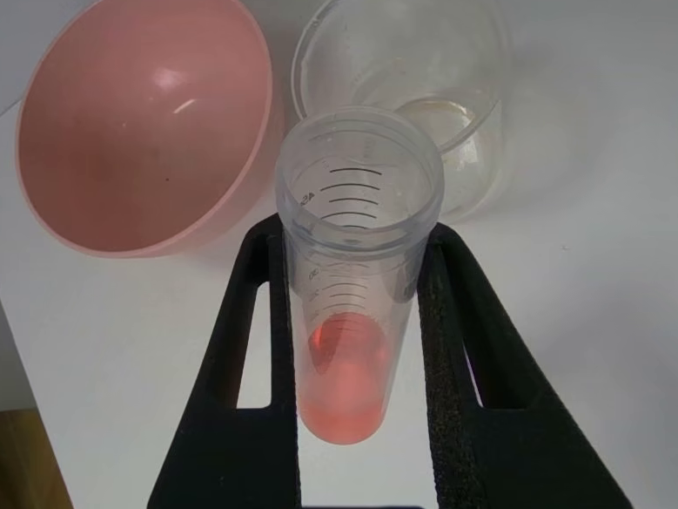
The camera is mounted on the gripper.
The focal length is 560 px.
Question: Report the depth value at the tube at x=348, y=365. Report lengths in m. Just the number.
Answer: 0.136

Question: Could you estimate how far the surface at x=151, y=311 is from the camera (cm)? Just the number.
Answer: 33.9

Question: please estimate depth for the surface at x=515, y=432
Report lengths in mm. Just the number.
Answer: 76

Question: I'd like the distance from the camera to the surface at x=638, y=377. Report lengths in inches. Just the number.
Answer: 10.4

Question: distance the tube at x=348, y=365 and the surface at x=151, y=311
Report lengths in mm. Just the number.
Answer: 235

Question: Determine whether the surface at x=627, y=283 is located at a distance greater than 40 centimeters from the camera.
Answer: nope

